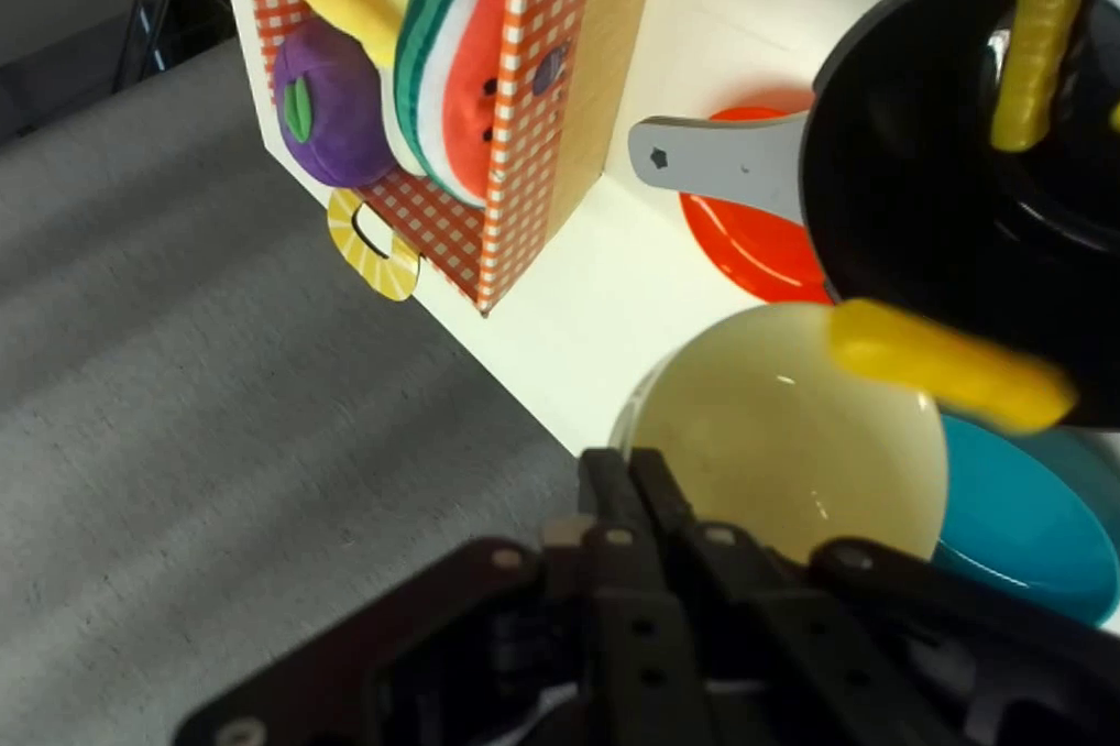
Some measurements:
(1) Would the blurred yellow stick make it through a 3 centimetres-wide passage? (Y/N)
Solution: Y.
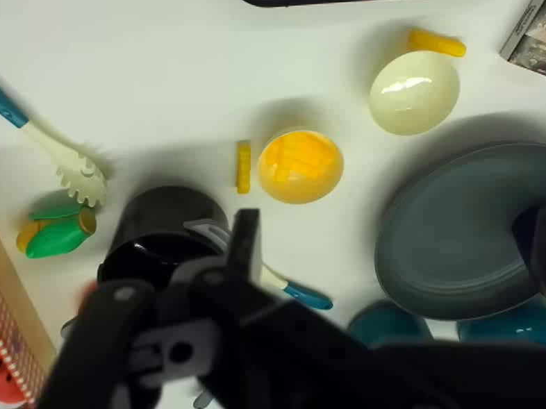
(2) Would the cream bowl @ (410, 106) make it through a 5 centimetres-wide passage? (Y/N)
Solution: N.
